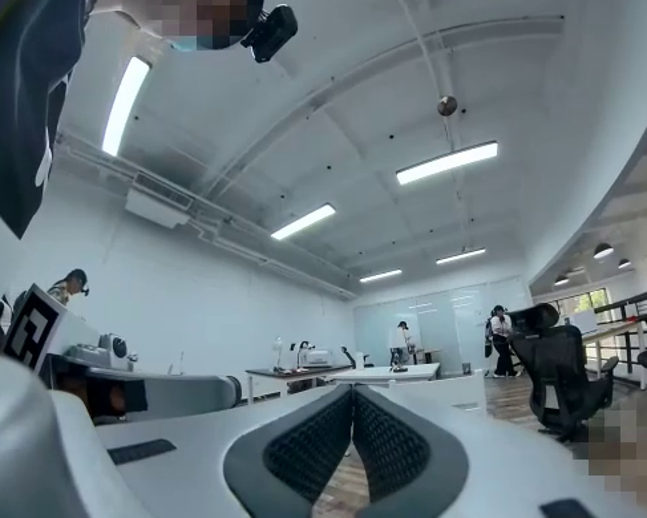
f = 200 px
Tell me the distance between the camera and the point at x=419, y=181. Use meters. Number only. 3.33
Find the distance between the point at x=265, y=177 and the camera. Use meters. Number only. 3.29
Depth to the point at x=280, y=266, please. Use meters. Number only. 4.26
Depth-wise, how much farther is the point at x=451, y=282 than the point at x=401, y=195, in meters? Number only. 1.36
the depth at the point at x=399, y=149, in meters? Number only. 2.77
depth of the point at x=193, y=331
Use meters. Number only. 2.98
what is distance between the point at x=401, y=195 and the point at x=265, y=177
Use meters. Number only. 2.55
Not the pixel distance, the real one: how far is the point at x=451, y=282 from the point at x=419, y=181, in meters? Number only. 3.38
